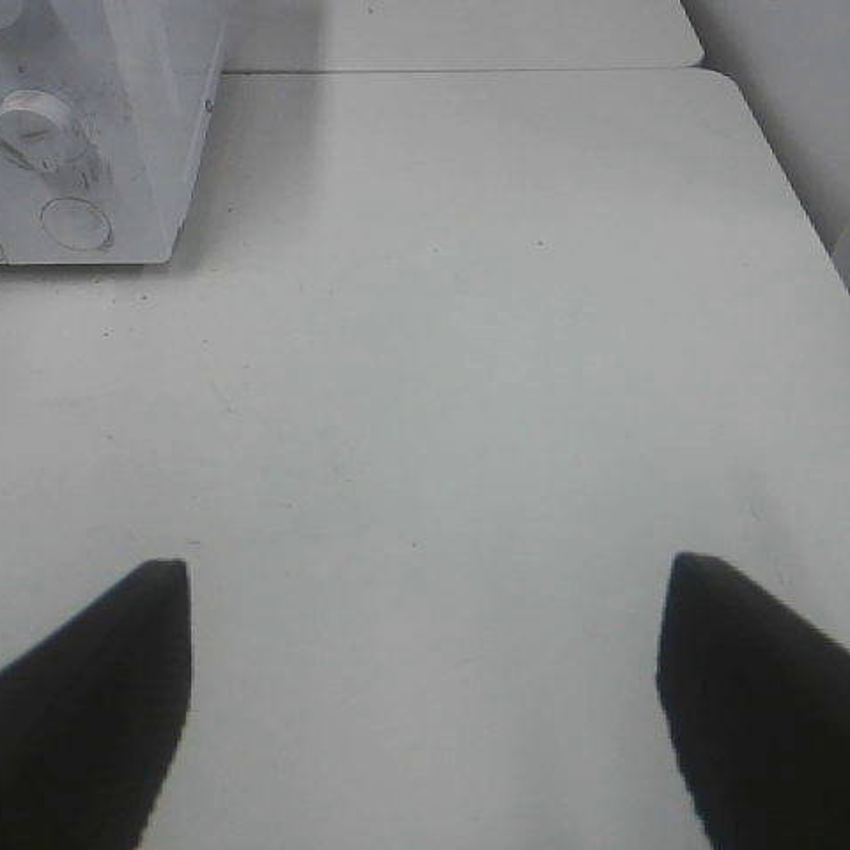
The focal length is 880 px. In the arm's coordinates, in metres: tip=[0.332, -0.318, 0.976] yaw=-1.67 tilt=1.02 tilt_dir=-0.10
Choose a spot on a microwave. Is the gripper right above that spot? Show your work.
Microwave: pixel (128, 107)
Spot straight below the gripper: below the image
Gap right in the image ≈ -0.141 m
Gap up in the image ≈ 0.334 m
Image right, in the arm's axes = (cos(yaw), sin(yaw)) = (cos(-1.67), sin(-1.67)) = (-0.099, -0.995)
Image up, in the arm's axes = (-sin(yaw), cos(yaw)) = (0.995, -0.099)
Move = gap right × image right + gap up × image up = -0.141 × (-0.099, -0.995) + 0.334 × (0.995, -0.099) = (0.346, 0.107) m
Goal = tip + move = (0.332, -0.318) + (0.346, 0.107) = (0.678, -0.211) m
Length of the move = √(0.346² + 0.107²) = 0.362 m
Lined up (within 0.02 m)? 0.362 ≥ 0.02, so no
